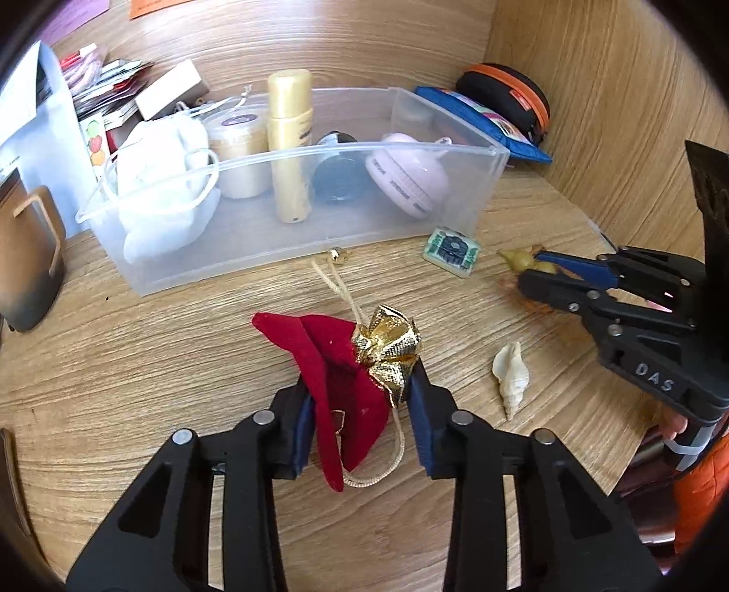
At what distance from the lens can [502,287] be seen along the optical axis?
6.96 inches

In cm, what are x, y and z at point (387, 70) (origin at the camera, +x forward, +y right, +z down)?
(30.7, 3.2, -32.4)

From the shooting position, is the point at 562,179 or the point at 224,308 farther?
the point at 562,179

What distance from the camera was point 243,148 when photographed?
15.3 centimetres

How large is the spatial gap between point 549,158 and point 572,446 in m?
0.35

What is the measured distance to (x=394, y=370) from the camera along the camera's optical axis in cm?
10.1

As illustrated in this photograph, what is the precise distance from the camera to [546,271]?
0.14 metres

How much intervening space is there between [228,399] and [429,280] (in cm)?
13.4

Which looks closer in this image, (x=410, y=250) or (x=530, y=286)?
(x=530, y=286)

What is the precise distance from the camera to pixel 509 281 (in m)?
0.18

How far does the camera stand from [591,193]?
0.26m

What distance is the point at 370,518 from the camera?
8.8 centimetres

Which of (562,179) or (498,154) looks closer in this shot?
(498,154)

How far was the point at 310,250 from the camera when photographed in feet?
0.56

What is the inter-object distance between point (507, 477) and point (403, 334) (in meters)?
0.09

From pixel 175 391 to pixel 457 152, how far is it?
0.646 feet

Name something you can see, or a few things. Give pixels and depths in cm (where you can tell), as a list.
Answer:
- pink round case [406, 177]: 14.3 cm
- gold bottle [290, 136]: 12.9 cm
- clear plastic bin [455, 219]
- white shell [510, 373]: 12.3 cm
- red velvet pouch [337, 373]: 10.5 cm

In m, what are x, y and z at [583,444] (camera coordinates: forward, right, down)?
(0.109, 0.129, 0.088)
